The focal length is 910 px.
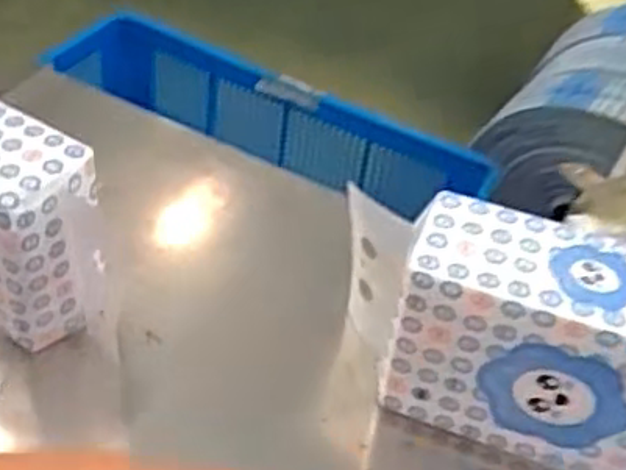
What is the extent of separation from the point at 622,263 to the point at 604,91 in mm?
1124

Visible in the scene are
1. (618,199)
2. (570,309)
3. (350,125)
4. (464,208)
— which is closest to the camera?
(570,309)

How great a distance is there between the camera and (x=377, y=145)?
155.6 cm

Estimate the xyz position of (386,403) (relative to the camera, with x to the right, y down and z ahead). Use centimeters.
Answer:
(5.5, 12.9, 71.9)

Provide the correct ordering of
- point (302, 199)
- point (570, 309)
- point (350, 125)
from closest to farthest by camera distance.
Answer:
point (570, 309) < point (302, 199) < point (350, 125)

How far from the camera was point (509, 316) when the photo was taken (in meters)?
0.616

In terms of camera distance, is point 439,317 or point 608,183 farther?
point 608,183

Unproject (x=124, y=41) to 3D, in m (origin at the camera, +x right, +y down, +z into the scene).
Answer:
(-0.352, -0.360, 1.666)

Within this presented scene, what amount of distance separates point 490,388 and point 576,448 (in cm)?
7.6

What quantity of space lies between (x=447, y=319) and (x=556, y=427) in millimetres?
120

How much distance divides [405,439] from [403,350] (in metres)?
0.098

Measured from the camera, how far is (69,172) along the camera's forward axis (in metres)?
0.649

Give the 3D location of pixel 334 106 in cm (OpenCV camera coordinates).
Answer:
(3.6, -21.8, 154.9)

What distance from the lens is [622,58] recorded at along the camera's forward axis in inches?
73.16

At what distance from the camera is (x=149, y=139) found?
3.202ft

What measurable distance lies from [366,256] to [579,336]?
0.583 ft

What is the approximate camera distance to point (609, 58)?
1858 millimetres

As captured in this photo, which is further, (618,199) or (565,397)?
(618,199)

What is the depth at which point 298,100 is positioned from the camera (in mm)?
1591

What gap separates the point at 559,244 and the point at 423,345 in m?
0.119

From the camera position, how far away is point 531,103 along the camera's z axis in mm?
1761

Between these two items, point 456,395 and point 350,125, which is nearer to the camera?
point 456,395

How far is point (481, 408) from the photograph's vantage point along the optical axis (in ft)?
2.246
